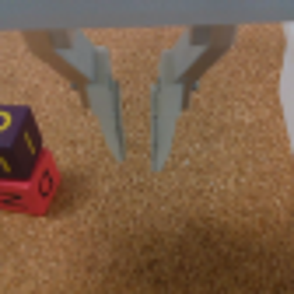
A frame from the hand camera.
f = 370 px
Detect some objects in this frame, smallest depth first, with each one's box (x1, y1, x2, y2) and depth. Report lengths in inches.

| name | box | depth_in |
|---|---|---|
| dark purple block | [0, 105, 42, 178] | 8.6 |
| red block | [0, 147, 60, 217] | 9.6 |

